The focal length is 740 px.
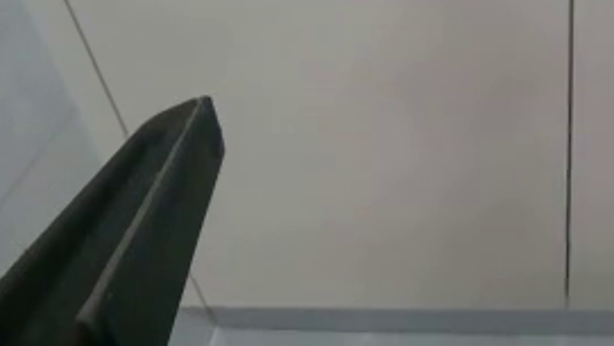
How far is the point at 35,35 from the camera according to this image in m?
0.653

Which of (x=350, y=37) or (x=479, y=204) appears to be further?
(x=479, y=204)

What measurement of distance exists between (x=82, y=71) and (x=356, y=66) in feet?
0.799

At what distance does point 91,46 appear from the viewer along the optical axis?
0.655 meters

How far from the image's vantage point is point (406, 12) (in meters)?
0.564

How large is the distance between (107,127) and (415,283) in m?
0.342

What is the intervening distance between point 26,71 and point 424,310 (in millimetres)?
455

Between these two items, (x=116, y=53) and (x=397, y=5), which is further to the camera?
(x=116, y=53)

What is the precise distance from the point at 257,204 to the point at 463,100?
0.241 meters

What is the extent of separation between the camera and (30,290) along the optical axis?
89 millimetres

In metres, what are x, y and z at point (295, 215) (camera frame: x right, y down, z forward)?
(-0.008, 0.043, 0.738)

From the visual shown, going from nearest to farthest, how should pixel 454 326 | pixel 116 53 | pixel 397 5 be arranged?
pixel 397 5
pixel 116 53
pixel 454 326

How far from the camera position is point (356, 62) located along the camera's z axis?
1.985 feet

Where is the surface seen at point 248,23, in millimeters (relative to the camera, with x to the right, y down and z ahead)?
(-45, -121, 604)

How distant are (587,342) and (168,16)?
1.947 ft

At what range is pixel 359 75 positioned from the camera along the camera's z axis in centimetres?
61.3

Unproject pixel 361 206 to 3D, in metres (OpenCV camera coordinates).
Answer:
(0.056, 0.033, 0.712)

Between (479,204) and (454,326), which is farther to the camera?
(454,326)

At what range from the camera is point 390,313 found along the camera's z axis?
2.901ft

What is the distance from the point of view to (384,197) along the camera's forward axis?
2.288 ft

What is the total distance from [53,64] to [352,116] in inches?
10.33

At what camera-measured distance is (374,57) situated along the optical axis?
598mm

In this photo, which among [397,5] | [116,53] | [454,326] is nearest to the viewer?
[397,5]
